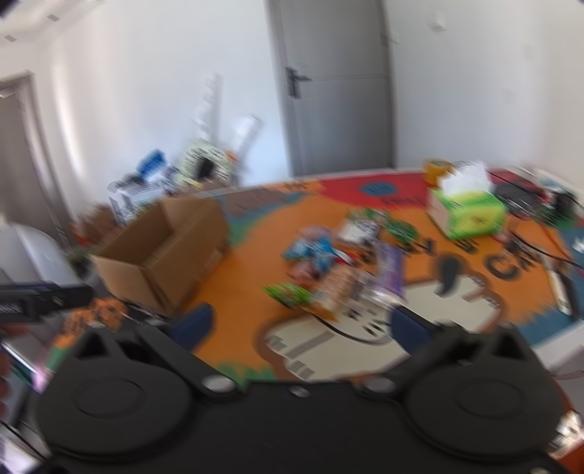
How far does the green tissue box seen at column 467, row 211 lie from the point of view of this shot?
39.8 centimetres
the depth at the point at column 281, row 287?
34.3 centimetres
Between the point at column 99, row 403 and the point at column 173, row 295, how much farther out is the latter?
30.6 centimetres
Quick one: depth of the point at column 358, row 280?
35.0 centimetres
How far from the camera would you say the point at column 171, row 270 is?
34.3 centimetres
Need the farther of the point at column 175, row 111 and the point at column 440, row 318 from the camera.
the point at column 175, row 111
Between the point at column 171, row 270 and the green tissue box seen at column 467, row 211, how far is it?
46.9 centimetres
